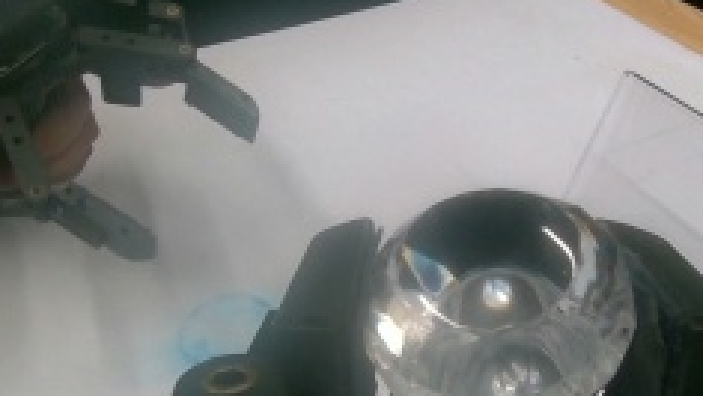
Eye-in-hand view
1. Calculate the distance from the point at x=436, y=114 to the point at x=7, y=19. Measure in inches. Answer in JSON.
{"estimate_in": 9.8}
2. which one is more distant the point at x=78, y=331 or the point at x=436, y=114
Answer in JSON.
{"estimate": "point at x=436, y=114"}
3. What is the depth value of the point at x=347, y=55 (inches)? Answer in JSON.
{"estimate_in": 20.1}
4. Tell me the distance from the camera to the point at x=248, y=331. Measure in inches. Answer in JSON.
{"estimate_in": 12.0}
